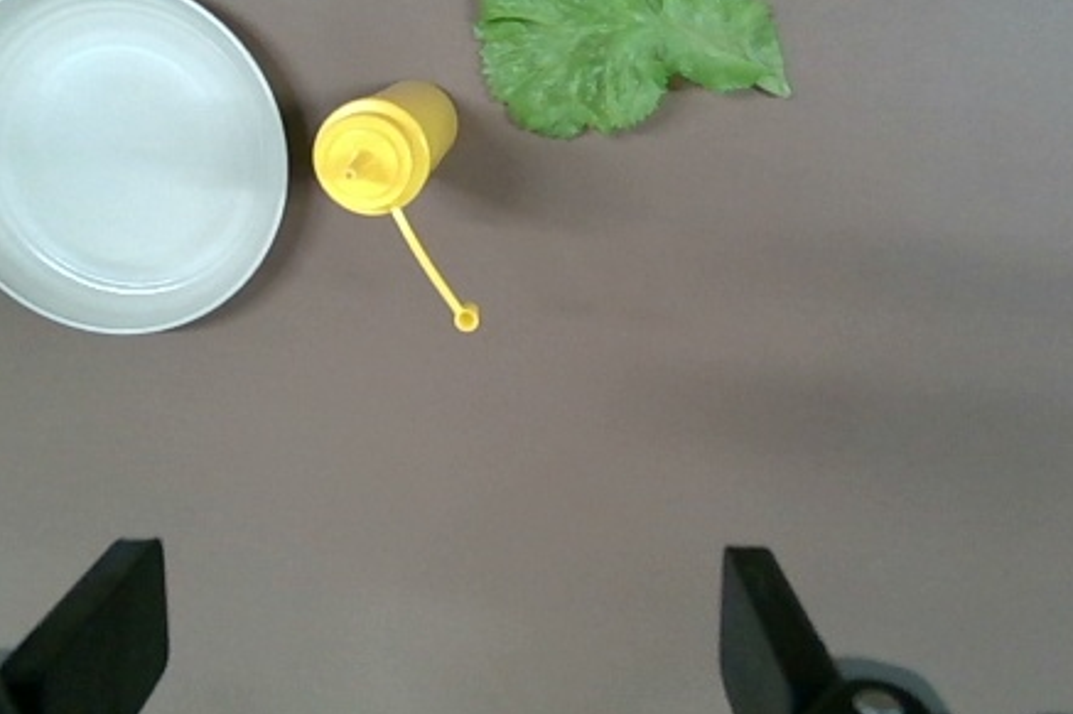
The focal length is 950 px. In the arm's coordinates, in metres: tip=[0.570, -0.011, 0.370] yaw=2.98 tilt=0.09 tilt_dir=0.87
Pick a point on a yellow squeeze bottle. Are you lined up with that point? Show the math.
Yellow squeeze bottle: at (379, 145)
Going straight down, the gripper lands at: (519, 199)
Error right in the picture: about -0.049 m
Error up in the picture: about 0.049 m
Picture right, in the arm's axes = (cos(yaw), sin(yaw)) = (cos(2.98), sin(2.98)) = (-0.987, 0.161)
Picture up, in the arm's axes = (-sin(yaw), cos(yaw)) = (-0.161, -0.987)
Move = error right * picture right + error up * picture up = -0.049 * (-0.987, 0.161) + 0.049 * (-0.161, -0.987) = (0.040, -0.056) m
New position = tip + move = (0.570, -0.011) + (0.040, -0.056) = (0.610, -0.067) m
Distance to move = sqrt(0.040^2 + (-0.056)^2) = 0.069 m
Lined up (within 0.02 m)? 0.069 >= 0.02, so no
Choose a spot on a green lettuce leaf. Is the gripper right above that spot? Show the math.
Green lettuce leaf: at (592, 20)
Going straight down, the gripper lands at: (519, 199)
Error right in the picture: about 0.040 m
Error up in the picture: about 0.098 m
Picture right, in the arm's axes = (cos(yaw), sin(yaw)) = (cos(2.98), sin(2.98)) = (-0.987, 0.161)
Picture up, in the arm's axes = (-sin(yaw), cos(yaw)) = (-0.161, -0.987)
Move = error right * picture right + error up * picture up = 0.040 * (-0.987, 0.161) + 0.098 * (-0.161, -0.987) = (-0.055, -0.090) m
New position = tip + move = (0.570, -0.011) + (-0.055, -0.090) = (0.515, -0.101) m
Distance to move = sqrt((-0.055)^2 + (-0.090)^2) = 0.105 m
Lined up (within 0.02 m)? 0.105 >= 0.02, so no
